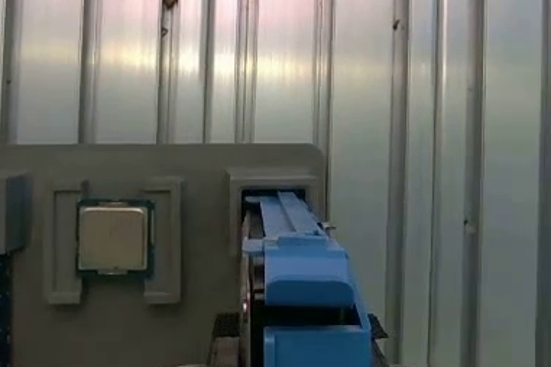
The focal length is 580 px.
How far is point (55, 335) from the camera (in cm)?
27.9
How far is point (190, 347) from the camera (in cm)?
28.0
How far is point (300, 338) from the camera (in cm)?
11.1
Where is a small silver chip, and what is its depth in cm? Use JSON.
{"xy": [110, 229], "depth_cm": 26.9}
